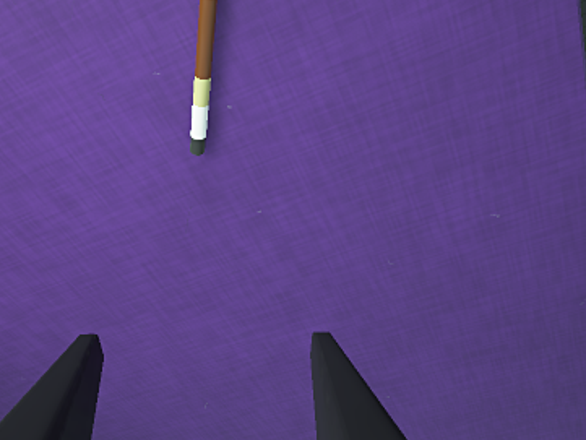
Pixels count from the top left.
Prompt: Work out whether point 12,174 or the pen at 205,49 is the more distant one.
(A) the pen at 205,49 (B) point 12,174
Response: (B) point 12,174

Prompt: In this picture, how far from the camera is point 377,26?
(A) 25.4 cm (B) 53.9 cm (C) 242.4 cm (D) 114.3 cm
Response: (A) 25.4 cm

Prompt: From the viewpoint of this shot, is point 151,129 under 10 cm away?
(A) Yes (B) No
Response: (B) No

Prompt: Depth of point 349,138 from the viewer?
(A) 29.1 cm (B) 16.7 cm
Response: (A) 29.1 cm

Prompt: does point 585,403 exceed 20 cm in distance from the camera
(A) Yes (B) No
Response: (A) Yes

